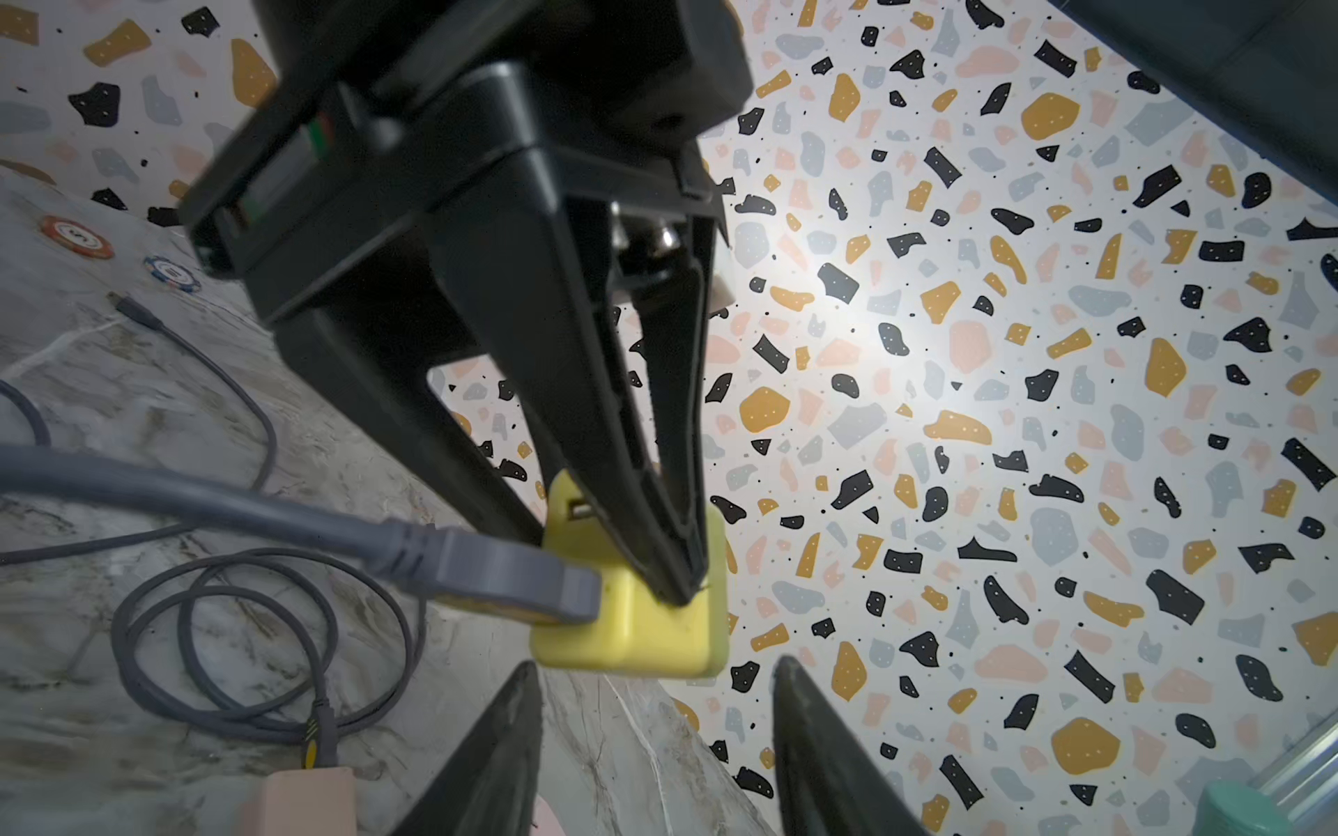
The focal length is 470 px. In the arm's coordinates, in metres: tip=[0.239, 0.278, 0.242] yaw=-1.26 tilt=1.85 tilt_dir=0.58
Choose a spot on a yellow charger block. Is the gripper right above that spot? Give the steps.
Yellow charger block: pixel (636, 636)
Where the gripper would land: (661, 682)
Offset right in the image ≈ -0.013 m
Offset up in the image ≈ -0.009 m (measured in the arm's xy plane; from this camera angle, the point appears above the landing spot)
Image right, in the arm's axes = (cos(yaw), sin(yaw)) = (cos(-1.26), sin(-1.26)) = (0.306, -0.952)
Image up, in the arm's axes = (-sin(yaw), cos(yaw)) = (0.952, 0.306)
Move = offset right · image right + offset up · image up = -0.013 · (0.306, -0.952) + (-0.009) · (0.952, 0.306) = (-0.013, 0.010) m
Target = tip + move = (0.239, 0.278) + (-0.013, 0.010) = (0.226, 0.288) m
Length of the move = √((-0.013)² + 0.010²) = 0.016 m
Lined up (within 0.02 m)? 0.016 < 0.02, so yes
